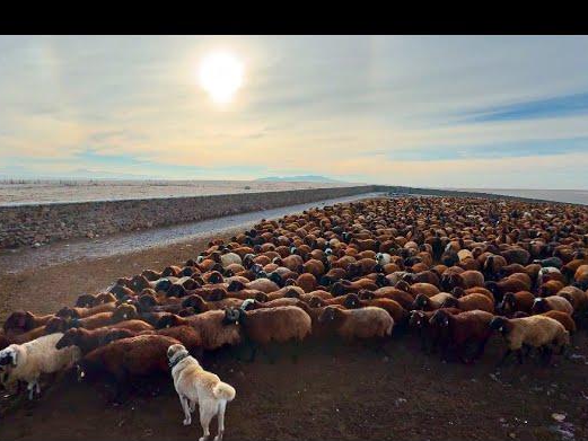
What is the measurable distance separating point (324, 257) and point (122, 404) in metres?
9.65

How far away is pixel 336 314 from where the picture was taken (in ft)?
27.7

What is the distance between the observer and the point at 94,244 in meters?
18.9

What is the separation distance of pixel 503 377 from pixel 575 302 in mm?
4442

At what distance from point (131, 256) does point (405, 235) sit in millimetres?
14015

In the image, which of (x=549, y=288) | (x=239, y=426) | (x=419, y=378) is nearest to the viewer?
(x=239, y=426)

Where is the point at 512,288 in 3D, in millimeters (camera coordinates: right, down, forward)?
(6475, 2033, 11413)

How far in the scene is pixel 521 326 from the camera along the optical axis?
8042mm

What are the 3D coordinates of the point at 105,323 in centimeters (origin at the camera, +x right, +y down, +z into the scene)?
(-426, 232, 796)

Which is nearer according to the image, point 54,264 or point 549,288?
point 549,288

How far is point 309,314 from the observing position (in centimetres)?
861

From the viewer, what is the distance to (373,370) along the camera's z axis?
7643mm

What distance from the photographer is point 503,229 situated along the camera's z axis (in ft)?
69.2

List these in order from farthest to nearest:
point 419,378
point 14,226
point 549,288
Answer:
point 14,226, point 549,288, point 419,378

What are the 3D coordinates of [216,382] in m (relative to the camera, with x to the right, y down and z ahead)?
(-1.19, 2.47, 5.43)

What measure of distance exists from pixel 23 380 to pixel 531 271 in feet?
48.5

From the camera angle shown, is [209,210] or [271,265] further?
[209,210]

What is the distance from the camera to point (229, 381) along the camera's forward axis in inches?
280

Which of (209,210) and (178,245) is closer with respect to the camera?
(178,245)

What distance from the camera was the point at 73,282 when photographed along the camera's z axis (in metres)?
12.7

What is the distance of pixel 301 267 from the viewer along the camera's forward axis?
43.3ft

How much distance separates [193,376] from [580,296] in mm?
10551

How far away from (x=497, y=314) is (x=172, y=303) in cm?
852
